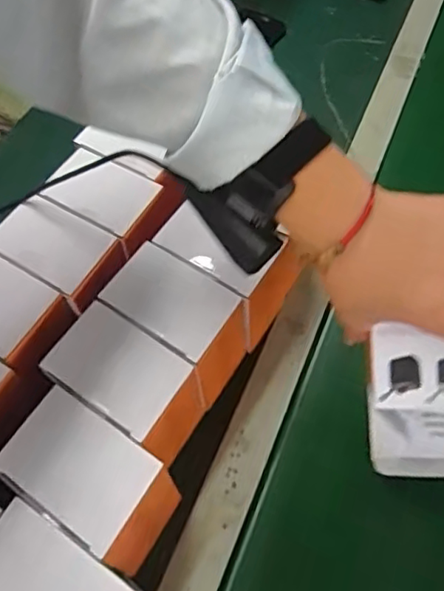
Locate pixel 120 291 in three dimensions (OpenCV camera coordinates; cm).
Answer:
(-8.1, -0.7, 47.7)

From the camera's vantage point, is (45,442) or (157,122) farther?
(45,442)

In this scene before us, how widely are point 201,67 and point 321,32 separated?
0.56 m

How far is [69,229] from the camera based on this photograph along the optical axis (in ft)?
1.65

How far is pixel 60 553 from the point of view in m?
0.40

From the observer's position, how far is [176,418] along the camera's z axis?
1.549 feet

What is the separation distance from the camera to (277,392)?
0.55m

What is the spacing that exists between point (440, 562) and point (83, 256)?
0.40 meters

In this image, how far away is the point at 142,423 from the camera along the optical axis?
0.43m

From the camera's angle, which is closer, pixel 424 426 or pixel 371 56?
pixel 424 426

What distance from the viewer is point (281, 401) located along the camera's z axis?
0.55 metres

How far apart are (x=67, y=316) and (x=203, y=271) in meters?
0.11

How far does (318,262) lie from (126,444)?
0.603 feet

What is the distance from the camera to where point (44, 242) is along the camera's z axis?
0.50 m

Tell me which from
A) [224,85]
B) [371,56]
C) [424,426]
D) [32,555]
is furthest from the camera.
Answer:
[371,56]

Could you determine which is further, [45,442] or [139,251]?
[139,251]

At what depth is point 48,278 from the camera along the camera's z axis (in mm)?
484

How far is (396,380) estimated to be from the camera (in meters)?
0.42

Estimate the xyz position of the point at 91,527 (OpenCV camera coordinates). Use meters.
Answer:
(-0.080, 0.136, 0.405)

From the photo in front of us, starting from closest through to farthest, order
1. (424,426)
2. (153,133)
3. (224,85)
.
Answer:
1. (224,85)
2. (153,133)
3. (424,426)

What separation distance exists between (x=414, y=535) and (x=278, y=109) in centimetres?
41.7

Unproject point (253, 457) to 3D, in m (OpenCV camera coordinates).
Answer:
(0.026, 0.127, 0.532)

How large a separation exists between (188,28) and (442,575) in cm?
49.5
